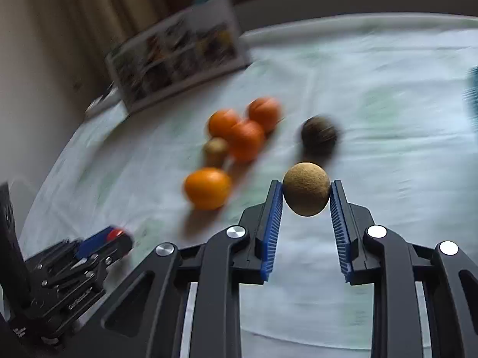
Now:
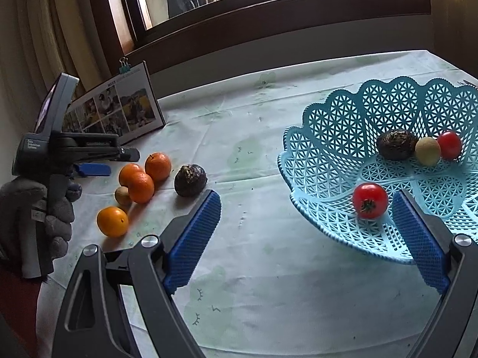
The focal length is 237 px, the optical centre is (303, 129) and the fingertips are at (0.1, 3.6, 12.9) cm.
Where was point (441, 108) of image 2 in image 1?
out of view
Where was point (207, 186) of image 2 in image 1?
[345, 143]
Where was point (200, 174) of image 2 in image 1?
[338, 129]
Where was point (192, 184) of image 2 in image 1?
[328, 142]
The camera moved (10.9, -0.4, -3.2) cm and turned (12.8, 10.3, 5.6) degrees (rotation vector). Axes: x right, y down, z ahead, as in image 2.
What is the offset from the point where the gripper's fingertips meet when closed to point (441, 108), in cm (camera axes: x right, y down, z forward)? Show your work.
Same point in image 1: out of view, so can't triangulate
Depth ≈ 23.1 cm
Right of the camera ≈ 15.2 cm
Down from the camera ≈ -2.3 cm
Offset = (right, down, depth) - fingertips = (15.2, -2.3, 23.1) - (0.1, 3.6, 12.9) = (15.1, -5.9, 10.2) cm
Is that point where the fingertips would close? no
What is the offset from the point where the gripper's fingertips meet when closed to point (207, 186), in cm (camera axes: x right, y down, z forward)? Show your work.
Same point in image 1: (345, 143)
Lens distortion: too large to triangulate
Depth ≈ 24.8 cm
Right of the camera ≈ -10.9 cm
Down from the camera ≈ 6.5 cm
Offset = (right, down, depth) - fingertips = (-10.9, 6.5, 24.8) - (0.1, 3.6, 12.9) = (-11.0, 2.9, 11.9) cm
Is that point where the fingertips would close? no
